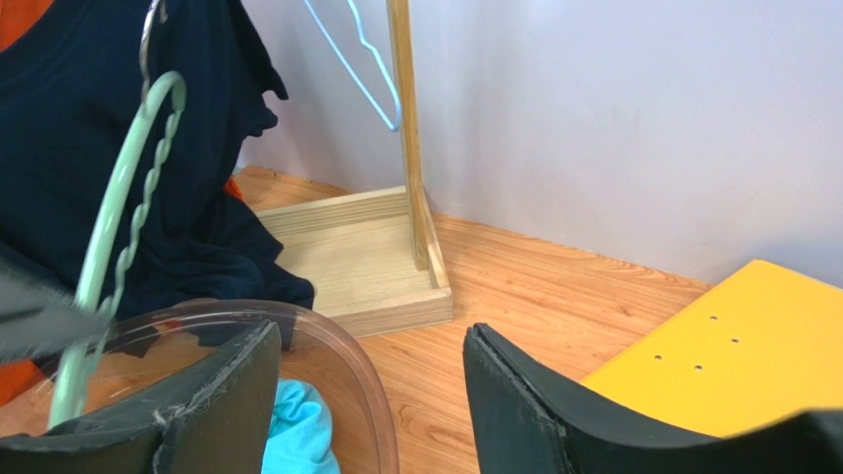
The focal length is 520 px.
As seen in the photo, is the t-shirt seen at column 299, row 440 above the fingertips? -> no
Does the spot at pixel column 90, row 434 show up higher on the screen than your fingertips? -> no
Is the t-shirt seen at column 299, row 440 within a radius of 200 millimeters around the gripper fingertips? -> no
